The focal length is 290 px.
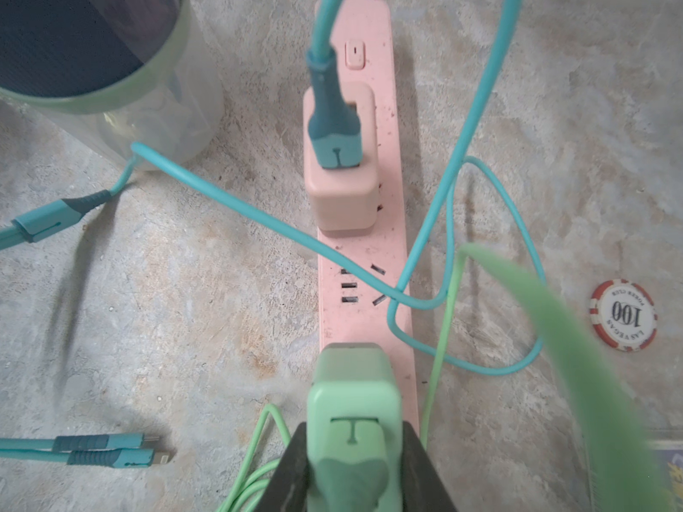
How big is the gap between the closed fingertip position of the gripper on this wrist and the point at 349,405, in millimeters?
26

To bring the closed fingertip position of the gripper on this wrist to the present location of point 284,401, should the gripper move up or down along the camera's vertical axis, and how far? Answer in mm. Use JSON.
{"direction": "down", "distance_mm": 19}

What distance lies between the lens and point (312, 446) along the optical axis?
0.072 metres

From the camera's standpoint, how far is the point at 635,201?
0.193m

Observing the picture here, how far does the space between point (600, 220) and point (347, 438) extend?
0.722ft

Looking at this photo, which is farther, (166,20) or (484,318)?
(484,318)

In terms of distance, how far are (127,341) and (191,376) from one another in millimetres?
39

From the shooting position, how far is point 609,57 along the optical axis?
220 millimetres

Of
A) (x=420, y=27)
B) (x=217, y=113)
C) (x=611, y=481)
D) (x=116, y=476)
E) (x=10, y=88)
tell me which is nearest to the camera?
(x=611, y=481)

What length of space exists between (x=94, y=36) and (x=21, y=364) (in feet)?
0.511

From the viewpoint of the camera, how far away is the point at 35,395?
0.150 m

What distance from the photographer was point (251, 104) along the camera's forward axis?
19.6 centimetres

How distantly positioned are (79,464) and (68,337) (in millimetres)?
62

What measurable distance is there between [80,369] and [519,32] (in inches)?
13.92

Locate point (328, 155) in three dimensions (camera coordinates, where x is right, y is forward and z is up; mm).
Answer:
(-4, 93, 29)

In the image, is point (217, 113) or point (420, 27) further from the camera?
point (420, 27)

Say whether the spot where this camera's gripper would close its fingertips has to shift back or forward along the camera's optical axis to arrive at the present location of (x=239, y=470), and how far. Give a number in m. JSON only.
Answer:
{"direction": "forward", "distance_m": 0.053}

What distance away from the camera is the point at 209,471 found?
0.145m

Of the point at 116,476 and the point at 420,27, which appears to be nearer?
the point at 116,476

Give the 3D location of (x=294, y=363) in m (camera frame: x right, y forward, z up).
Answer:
(-0.026, 0.159, -0.056)

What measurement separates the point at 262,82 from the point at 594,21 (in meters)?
0.260

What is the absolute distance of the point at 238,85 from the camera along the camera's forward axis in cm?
19.9

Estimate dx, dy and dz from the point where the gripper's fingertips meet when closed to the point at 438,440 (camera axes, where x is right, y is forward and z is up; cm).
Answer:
(5.0, 6.1, -4.1)

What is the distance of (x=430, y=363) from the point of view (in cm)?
16.2

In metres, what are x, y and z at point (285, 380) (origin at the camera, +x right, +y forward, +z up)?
(-0.031, 0.157, -0.065)

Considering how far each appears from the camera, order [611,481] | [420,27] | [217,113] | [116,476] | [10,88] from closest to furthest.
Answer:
1. [611,481]
2. [10,88]
3. [116,476]
4. [217,113]
5. [420,27]

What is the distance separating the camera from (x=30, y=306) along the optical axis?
0.161m
